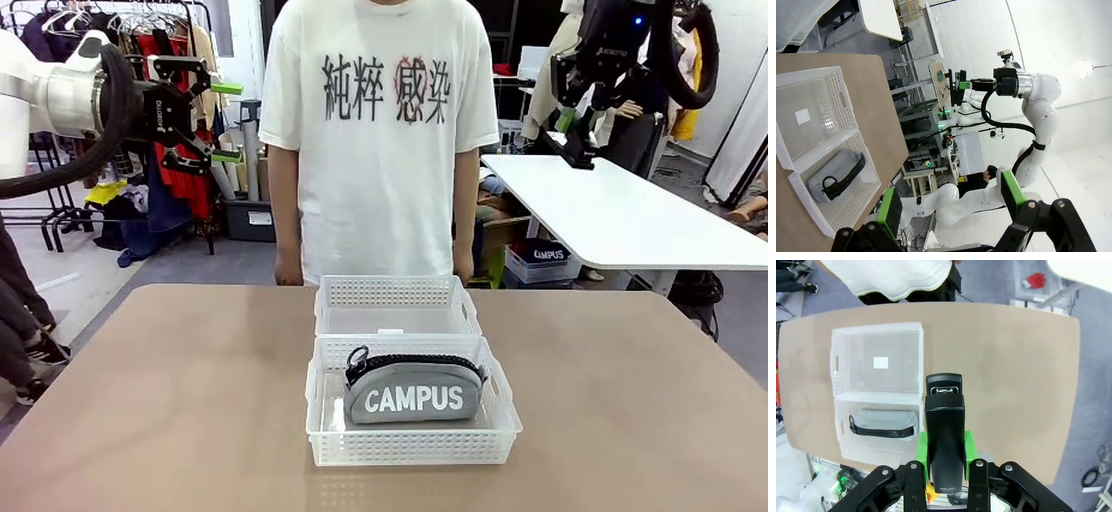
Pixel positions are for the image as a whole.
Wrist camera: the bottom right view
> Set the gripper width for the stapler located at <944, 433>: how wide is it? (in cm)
2.5
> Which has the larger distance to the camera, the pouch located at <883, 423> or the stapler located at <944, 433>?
pouch
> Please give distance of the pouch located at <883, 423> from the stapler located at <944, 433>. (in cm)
49.1
